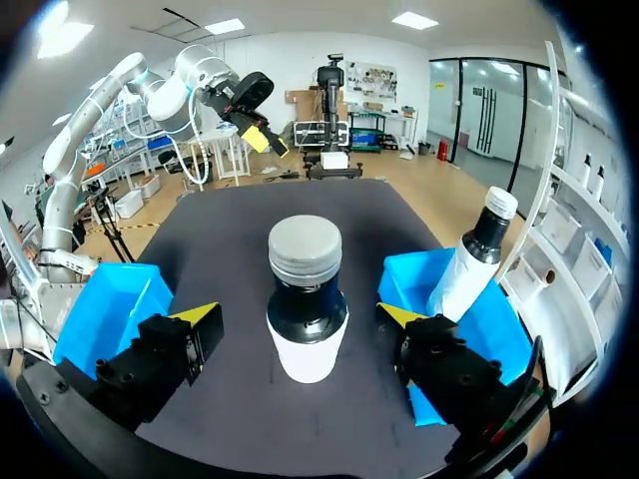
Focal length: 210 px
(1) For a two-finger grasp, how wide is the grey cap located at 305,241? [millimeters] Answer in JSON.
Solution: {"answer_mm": 36}
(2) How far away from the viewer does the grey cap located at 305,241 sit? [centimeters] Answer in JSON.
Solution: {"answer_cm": 10.7}
